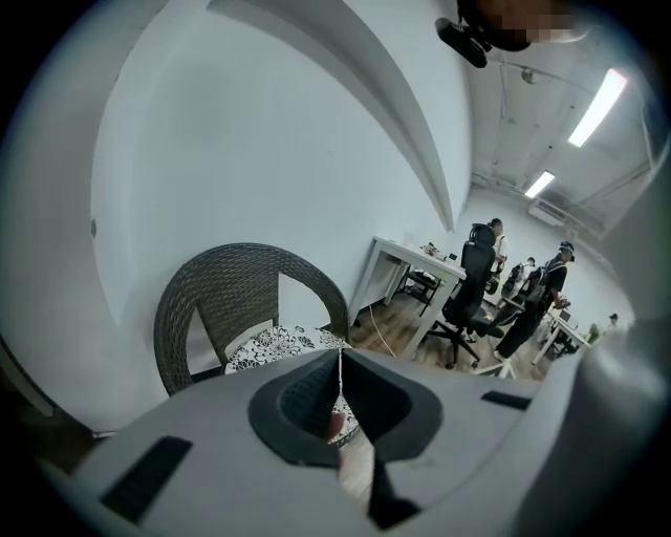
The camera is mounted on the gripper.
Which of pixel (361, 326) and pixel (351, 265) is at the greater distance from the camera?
Pixel (361, 326)
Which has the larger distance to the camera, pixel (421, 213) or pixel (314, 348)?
Pixel (421, 213)
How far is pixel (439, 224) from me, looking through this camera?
2.478 m
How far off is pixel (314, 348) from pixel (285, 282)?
0.291 m
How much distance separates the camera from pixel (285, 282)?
0.646 m
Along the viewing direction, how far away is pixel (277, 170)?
0.432 m
